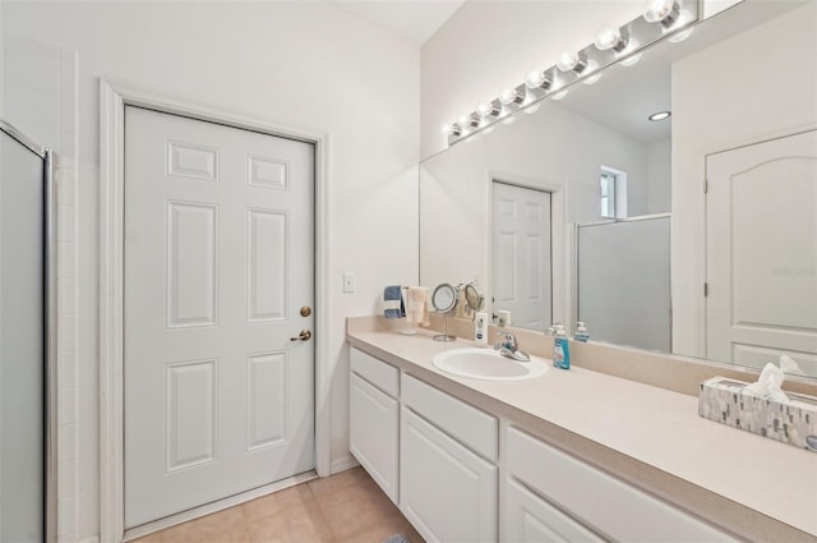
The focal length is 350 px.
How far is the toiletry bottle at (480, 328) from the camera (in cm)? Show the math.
Endpoints: (481, 312), (481, 345)
Actual span ≈ 16.9 cm
Apparent span = 345 − 312 = 33 px
Distance = focal length × actual span / apparent span = 350 × 16.9 / 33 = 179.2 cm
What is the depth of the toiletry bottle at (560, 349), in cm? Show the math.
Endpoints: (561, 324), (562, 369)
Actual span ≈ 17.6 cm
Apparent span = √((562 − 561)² + (369 − 324)²) = 45 px
Distance = focal length × actual span / apparent span = 350 × 17.6 / 45 = 136.9 cm
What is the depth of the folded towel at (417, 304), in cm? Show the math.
Endpoints: (417, 286), (417, 326)
Actual span ≈ 23.4 cm
Apparent span = 326 − 286 = 40 px
Distance = focal length × actual span / apparent span = 350 × 23.4 / 40 = 204.7 cm
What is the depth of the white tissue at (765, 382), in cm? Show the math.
Endpoints: (783, 355), (783, 402)
Actual span ≈ 11.4 cm
Apparent span = 402 − 355 = 47 px
Distance = focal length × actual span / apparent span = 350 × 11.4 / 47 = 84.9 cm
